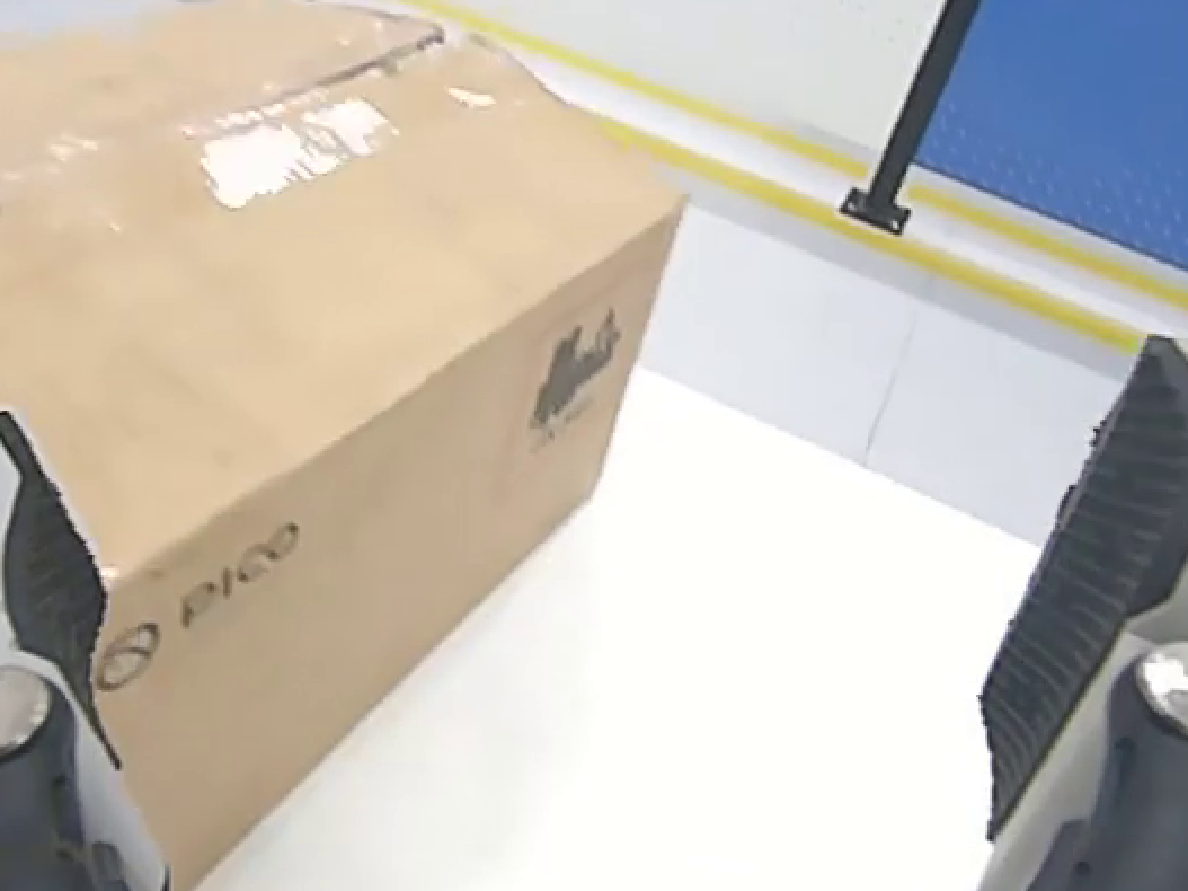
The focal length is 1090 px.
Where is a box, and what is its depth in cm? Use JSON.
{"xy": [307, 289], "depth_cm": 31.8}
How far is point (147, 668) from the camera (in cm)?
25.5
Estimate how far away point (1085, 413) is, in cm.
179.2
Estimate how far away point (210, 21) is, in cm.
43.5
